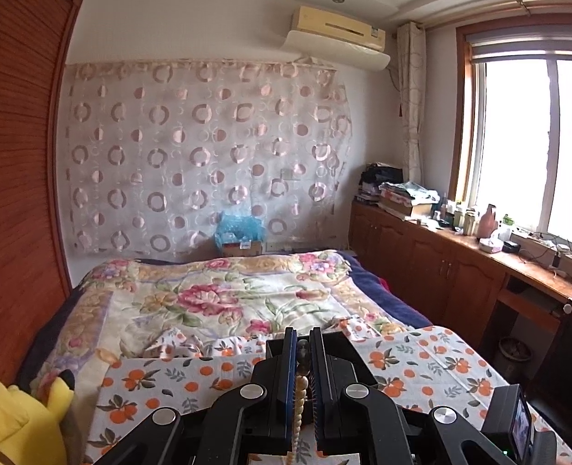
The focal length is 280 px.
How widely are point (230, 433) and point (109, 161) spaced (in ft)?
7.150

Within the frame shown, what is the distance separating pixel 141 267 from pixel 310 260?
925 mm

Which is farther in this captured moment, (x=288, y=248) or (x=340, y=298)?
(x=288, y=248)

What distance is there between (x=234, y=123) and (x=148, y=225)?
980 millimetres

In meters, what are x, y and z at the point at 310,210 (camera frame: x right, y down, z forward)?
(0.197, -0.183, 2.306)

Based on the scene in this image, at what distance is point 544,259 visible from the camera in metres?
1.089

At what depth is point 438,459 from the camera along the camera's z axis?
0.044 meters

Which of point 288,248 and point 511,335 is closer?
point 511,335

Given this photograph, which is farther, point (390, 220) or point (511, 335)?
point (390, 220)

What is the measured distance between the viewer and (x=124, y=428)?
260 millimetres

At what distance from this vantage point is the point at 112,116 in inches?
64.67

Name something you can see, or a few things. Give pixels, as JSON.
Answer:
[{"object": "pearl strand", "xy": [299, 399]}]

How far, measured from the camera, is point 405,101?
200.0cm

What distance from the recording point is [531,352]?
108.9 cm

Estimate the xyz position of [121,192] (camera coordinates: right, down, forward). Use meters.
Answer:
(-1.204, -0.322, 1.820)

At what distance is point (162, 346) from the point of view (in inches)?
27.50

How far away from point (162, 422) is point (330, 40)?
2314mm

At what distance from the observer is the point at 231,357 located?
1.409ft
